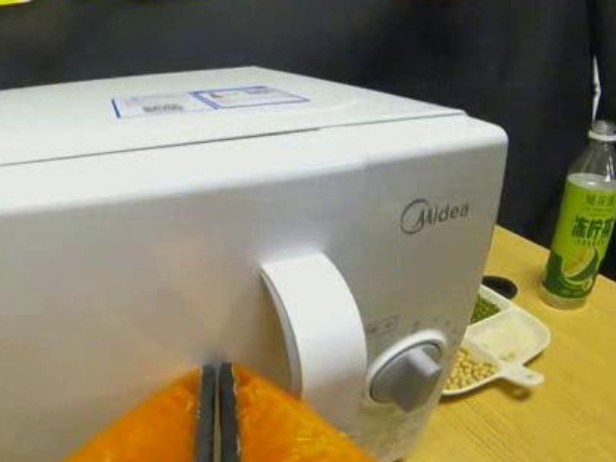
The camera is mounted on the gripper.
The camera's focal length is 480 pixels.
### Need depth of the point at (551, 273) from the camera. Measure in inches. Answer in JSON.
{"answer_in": 17}

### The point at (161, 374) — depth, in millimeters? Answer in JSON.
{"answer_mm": 134}

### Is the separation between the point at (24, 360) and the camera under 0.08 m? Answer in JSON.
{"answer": false}

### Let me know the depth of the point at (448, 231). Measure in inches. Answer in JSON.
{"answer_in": 6}

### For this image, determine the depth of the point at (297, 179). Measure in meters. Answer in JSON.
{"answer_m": 0.12}

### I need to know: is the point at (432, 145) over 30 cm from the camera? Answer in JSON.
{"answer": false}

